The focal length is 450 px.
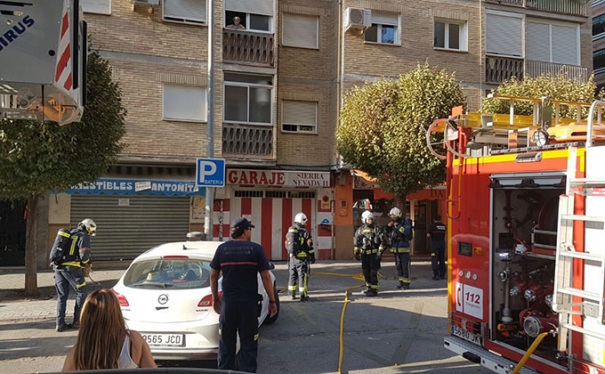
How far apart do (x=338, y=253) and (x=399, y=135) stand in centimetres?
580

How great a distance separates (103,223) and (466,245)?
1232 cm

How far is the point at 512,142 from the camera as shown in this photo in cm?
484

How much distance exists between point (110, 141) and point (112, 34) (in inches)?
225

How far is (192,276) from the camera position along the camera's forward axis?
18.6 feet

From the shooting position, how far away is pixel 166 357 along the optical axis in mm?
5121

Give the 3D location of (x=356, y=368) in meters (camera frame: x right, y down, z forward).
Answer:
(0.68, 2.28, 5.73)

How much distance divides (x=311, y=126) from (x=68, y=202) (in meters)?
8.36

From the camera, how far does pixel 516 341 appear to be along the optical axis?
469 cm

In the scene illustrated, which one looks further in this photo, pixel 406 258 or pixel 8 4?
pixel 406 258

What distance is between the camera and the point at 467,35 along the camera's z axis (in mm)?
17250

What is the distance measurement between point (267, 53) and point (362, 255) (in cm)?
840

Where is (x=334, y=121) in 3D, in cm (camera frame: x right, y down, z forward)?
(116, -233, 1617)

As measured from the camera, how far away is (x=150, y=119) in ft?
46.8

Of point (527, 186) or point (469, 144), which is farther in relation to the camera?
point (469, 144)

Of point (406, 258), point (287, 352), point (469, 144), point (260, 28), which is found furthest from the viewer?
point (260, 28)

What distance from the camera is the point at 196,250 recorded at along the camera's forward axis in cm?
608

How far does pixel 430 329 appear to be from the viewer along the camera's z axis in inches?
302

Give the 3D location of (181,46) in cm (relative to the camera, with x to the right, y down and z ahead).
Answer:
(-389, -452, 1464)

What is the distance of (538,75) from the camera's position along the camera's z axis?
17.9 meters

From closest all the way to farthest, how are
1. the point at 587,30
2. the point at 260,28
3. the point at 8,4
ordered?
the point at 8,4
the point at 260,28
the point at 587,30

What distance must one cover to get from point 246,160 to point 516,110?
833 cm

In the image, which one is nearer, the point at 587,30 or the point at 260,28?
the point at 260,28
